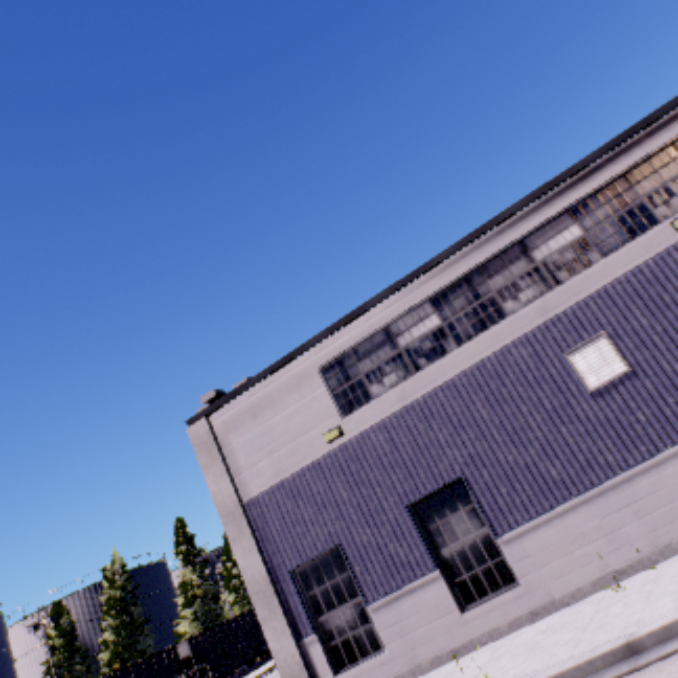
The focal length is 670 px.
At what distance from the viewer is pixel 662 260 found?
47.3 feet

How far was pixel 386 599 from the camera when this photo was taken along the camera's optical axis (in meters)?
16.2

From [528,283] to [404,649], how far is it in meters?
8.73

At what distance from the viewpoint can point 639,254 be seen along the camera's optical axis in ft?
48.0

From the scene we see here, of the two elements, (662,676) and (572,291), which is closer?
(662,676)

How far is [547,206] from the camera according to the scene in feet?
51.0

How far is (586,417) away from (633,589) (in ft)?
11.1

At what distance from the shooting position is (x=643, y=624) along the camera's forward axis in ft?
34.2

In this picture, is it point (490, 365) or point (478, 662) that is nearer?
point (478, 662)

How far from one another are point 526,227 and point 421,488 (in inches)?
260

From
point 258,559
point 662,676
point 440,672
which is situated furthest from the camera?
point 258,559

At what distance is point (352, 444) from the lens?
17.0 m

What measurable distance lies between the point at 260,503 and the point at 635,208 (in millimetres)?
11609

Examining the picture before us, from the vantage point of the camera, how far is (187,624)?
70.2 m

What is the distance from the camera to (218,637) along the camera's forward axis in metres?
56.5

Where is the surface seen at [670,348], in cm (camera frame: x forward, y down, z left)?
(1423, 12, -694)

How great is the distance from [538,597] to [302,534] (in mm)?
5672

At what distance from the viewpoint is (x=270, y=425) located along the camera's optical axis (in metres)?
18.0

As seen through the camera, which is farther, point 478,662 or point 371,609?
point 371,609

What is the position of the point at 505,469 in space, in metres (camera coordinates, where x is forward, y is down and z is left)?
(15.40, 2.82, -3.70)

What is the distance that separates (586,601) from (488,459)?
3293 mm

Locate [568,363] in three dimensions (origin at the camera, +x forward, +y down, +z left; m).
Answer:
(15.05, 0.45, -5.07)

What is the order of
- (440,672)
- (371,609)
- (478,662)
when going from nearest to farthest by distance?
(478,662)
(440,672)
(371,609)
